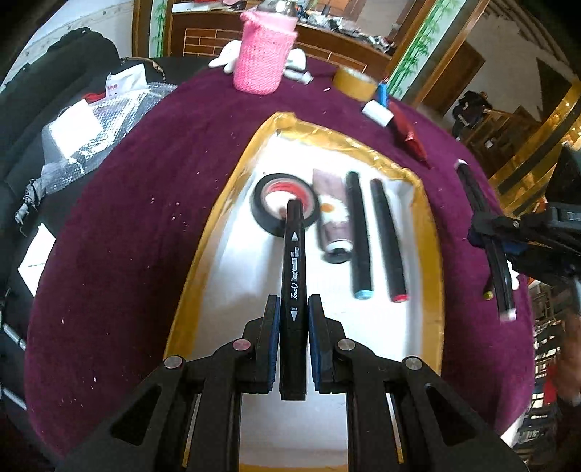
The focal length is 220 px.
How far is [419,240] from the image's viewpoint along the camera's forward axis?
0.207m

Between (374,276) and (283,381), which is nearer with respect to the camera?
(283,381)

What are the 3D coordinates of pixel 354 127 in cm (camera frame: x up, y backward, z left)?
(19.5, -32.4, -10.5)

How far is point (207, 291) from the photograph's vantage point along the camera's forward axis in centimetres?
13.9

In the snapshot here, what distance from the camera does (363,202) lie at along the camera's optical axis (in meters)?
0.218

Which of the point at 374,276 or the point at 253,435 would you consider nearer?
the point at 253,435

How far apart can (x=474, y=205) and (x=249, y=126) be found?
0.856 ft

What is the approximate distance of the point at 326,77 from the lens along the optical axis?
0.412m

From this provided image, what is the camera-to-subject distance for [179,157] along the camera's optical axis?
0.643 feet

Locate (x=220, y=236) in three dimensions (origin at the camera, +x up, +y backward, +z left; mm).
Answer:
(6, -150, 50)

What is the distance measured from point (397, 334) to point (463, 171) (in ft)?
0.557

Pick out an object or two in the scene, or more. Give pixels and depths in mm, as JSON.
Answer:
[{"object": "tray", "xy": [203, 261], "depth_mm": 126}, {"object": "purple tablecloth", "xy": [145, 203], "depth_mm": 164}, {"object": "tube", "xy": [332, 214], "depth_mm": 193}, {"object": "marker", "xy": [293, 290], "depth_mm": 118}]

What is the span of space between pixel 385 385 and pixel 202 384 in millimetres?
65

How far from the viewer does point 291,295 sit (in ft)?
0.382

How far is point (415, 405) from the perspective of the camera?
0.147 ft

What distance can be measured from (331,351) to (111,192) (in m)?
0.222

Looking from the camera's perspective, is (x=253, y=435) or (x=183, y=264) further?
(x=183, y=264)

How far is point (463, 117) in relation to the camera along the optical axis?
6.198ft
